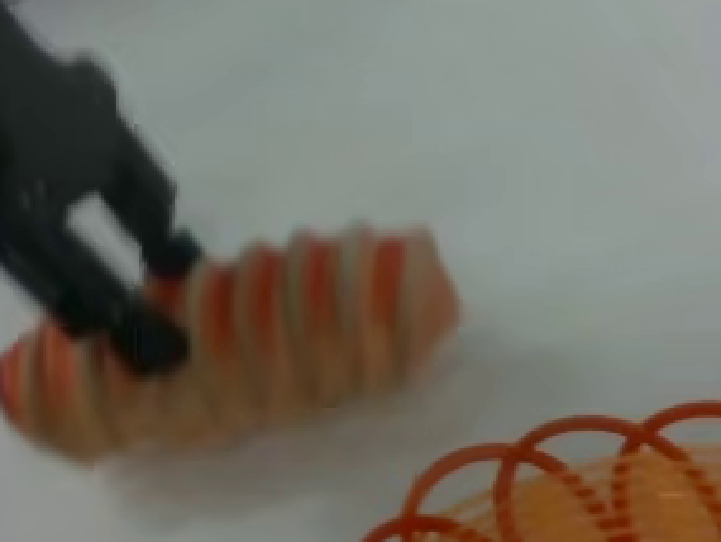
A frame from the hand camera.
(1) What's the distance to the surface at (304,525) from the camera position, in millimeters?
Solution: 451 millimeters
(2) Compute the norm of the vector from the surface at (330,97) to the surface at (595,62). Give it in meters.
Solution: 0.123 meters
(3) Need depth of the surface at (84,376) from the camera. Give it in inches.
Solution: 18.6 inches
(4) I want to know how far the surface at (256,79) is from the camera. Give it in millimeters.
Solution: 733 millimeters
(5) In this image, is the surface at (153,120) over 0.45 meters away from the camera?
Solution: Yep
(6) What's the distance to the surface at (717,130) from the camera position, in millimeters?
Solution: 564 millimeters
